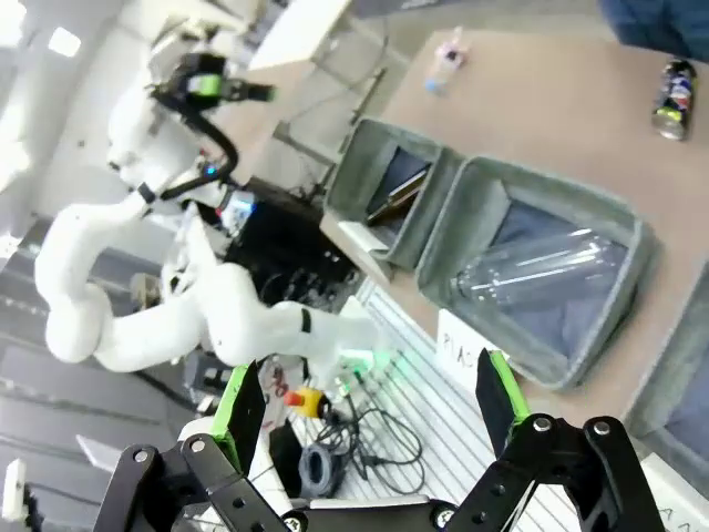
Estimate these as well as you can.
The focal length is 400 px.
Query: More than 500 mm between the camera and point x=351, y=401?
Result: yep
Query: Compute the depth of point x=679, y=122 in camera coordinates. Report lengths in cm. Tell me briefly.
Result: The camera sees point x=679, y=122 at a depth of 36.9 cm.
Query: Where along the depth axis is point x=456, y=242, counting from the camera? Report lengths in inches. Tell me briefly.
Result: The range from the camera to point x=456, y=242 is 23.9 in.
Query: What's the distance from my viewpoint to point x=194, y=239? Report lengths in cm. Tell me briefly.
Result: Relative to the camera, point x=194, y=239 sits at a depth of 213.7 cm.
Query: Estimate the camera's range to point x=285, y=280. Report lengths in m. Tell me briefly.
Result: In this image, the depth of point x=285, y=280 is roughly 2.274 m.
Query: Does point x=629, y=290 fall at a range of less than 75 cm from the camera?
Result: yep
